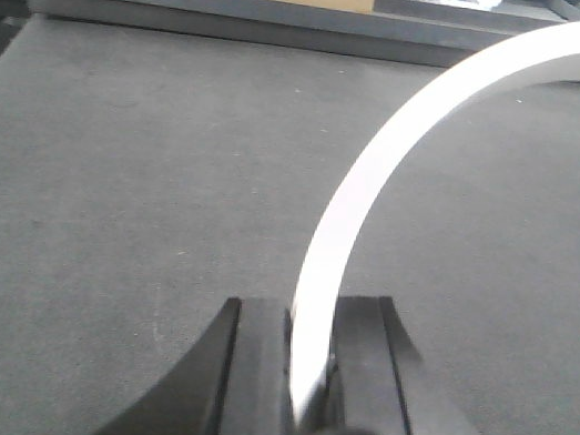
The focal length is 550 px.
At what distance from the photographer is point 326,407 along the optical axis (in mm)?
90

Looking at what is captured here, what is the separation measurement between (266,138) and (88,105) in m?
0.218

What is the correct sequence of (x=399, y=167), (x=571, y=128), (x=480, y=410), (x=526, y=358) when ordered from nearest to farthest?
(x=480, y=410) < (x=526, y=358) < (x=399, y=167) < (x=571, y=128)

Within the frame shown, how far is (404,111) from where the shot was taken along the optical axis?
11.8 cm

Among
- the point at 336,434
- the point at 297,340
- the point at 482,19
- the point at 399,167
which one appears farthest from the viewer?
the point at 482,19

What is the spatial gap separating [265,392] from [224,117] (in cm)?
64.5

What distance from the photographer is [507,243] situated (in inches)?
23.56

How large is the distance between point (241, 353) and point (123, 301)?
371mm

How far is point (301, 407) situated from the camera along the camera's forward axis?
9.3 cm

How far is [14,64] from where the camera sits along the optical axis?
0.730m

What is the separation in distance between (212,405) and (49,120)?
0.625 meters

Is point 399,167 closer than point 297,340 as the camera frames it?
No

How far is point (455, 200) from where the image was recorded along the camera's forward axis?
648 mm

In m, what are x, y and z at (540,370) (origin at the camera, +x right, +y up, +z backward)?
(0.203, -0.123, -0.463)

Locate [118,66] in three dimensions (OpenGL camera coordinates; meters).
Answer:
(-0.241, 0.212, -0.772)

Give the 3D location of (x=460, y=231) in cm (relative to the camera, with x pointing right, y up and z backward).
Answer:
(18.3, -1.5, -60.0)

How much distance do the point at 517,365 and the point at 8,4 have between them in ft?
4.228

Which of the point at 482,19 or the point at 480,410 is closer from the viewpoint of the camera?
the point at 480,410

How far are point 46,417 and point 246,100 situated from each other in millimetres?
498

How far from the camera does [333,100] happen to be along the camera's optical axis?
80.8cm

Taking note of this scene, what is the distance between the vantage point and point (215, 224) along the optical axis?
0.534 metres

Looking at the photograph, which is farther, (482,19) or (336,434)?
(482,19)

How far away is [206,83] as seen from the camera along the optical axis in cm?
77.8
